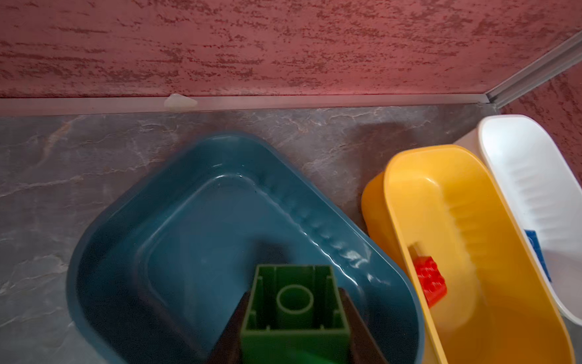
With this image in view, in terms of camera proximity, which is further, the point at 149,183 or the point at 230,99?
the point at 230,99

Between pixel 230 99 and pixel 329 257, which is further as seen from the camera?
pixel 230 99

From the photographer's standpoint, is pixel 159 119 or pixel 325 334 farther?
pixel 159 119

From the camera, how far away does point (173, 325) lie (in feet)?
0.620

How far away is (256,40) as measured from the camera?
0.746ft

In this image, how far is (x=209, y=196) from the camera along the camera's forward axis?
0.746ft

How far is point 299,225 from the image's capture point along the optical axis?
24.3cm

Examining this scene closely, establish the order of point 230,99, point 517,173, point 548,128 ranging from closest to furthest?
point 230,99, point 517,173, point 548,128

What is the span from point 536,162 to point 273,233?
1.395ft

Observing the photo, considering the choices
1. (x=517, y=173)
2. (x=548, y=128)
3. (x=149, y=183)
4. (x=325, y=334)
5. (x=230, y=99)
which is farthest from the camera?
(x=548, y=128)

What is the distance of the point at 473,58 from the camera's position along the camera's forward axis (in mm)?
347

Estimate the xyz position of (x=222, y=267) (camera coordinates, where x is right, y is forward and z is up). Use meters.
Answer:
(-0.065, 0.214, -0.075)

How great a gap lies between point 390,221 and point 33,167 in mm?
328

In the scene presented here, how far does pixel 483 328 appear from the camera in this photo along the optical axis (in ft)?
0.892

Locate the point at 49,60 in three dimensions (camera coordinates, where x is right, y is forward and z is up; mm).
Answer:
(-219, 202, 103)

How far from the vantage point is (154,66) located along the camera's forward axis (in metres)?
0.230

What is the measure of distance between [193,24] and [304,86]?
158 mm

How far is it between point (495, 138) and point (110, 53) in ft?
1.751

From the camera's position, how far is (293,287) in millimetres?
86

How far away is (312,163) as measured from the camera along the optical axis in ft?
0.917

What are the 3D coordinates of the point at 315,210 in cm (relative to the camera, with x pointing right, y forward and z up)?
(2.3, 21.3, -2.5)

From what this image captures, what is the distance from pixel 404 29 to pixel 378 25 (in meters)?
0.039

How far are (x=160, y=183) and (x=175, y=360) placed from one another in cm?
12.1
